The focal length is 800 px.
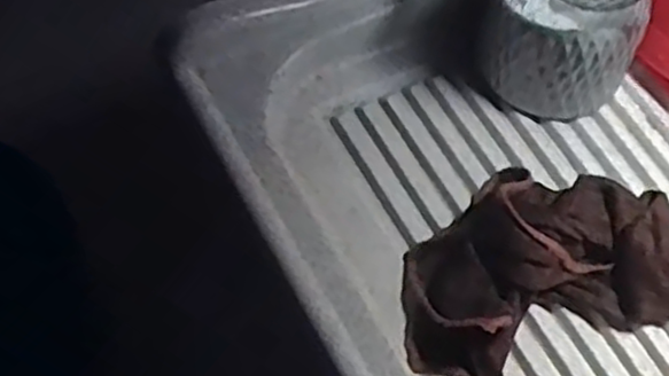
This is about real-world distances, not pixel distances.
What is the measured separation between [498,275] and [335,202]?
0.112m

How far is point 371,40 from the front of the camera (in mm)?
538

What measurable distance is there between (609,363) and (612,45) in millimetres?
191

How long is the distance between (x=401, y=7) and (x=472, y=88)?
0.072 metres

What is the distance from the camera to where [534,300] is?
460mm

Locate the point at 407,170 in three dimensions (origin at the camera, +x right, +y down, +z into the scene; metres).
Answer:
(0.048, -0.011, 0.509)

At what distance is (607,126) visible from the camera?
1.735 ft

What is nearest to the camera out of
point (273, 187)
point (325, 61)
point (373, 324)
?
point (373, 324)

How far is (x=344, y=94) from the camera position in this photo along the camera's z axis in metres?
0.530

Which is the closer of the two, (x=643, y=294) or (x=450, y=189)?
(x=643, y=294)

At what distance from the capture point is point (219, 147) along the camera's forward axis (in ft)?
1.573

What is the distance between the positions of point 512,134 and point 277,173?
16.0 cm

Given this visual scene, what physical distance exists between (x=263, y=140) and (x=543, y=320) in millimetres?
198

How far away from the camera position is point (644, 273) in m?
0.445

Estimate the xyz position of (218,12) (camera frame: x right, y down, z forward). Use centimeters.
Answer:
(-6.7, -10.4, 48.8)

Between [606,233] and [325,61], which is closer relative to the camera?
[606,233]

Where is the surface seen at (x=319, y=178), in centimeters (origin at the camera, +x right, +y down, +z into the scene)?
(-0.8, -0.6, 50.0)

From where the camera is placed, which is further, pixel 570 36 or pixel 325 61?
pixel 325 61

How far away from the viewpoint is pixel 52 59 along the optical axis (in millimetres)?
1387

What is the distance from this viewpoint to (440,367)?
43.7cm

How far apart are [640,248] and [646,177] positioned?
0.082 m

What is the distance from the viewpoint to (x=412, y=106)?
1.750 ft

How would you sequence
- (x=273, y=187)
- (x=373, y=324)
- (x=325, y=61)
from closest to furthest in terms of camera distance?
(x=373, y=324), (x=273, y=187), (x=325, y=61)
